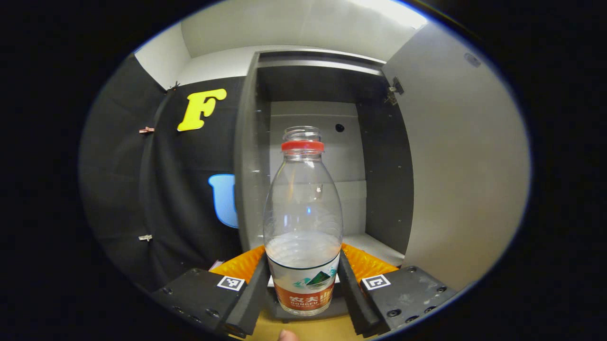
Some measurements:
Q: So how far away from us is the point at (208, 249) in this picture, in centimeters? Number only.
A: 58.8
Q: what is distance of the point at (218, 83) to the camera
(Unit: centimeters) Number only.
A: 69.4
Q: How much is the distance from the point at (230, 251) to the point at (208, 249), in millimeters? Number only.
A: 138
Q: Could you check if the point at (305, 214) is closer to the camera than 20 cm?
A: Yes
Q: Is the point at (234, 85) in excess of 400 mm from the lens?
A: Yes
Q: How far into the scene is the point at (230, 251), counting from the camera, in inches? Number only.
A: 23.7
